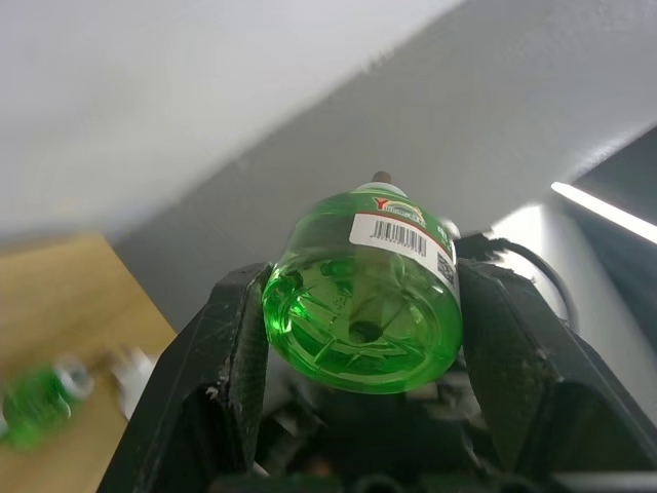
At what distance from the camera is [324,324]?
87mm

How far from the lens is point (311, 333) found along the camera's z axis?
89mm

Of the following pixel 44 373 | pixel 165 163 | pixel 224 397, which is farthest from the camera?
pixel 165 163

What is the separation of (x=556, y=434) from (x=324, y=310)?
0.046 meters

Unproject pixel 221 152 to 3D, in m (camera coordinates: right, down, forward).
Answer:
(-0.162, -0.138, 0.636)

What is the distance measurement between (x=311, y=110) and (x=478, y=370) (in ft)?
2.067

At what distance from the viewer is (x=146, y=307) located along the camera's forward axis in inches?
19.01

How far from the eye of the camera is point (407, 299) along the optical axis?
0.080 meters

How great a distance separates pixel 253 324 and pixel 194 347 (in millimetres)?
14

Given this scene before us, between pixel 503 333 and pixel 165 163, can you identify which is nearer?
pixel 503 333

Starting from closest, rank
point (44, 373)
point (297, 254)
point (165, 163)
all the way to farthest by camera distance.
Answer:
1. point (297, 254)
2. point (44, 373)
3. point (165, 163)

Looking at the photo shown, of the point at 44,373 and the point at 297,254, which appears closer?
the point at 297,254

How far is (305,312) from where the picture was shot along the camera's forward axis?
8.7cm

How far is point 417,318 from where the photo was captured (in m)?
0.082

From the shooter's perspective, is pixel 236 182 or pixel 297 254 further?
pixel 236 182

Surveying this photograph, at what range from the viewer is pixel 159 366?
6.5 cm

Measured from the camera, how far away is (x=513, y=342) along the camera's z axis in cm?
6.7

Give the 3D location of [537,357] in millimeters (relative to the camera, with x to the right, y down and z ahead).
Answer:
(33, 18, 61)

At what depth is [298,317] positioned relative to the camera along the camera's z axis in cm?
8.7

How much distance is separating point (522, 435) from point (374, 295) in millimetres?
35

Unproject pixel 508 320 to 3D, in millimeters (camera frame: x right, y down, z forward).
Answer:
(32, 14, 69)

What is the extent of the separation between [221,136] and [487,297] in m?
0.574

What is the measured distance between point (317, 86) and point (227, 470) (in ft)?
1.954
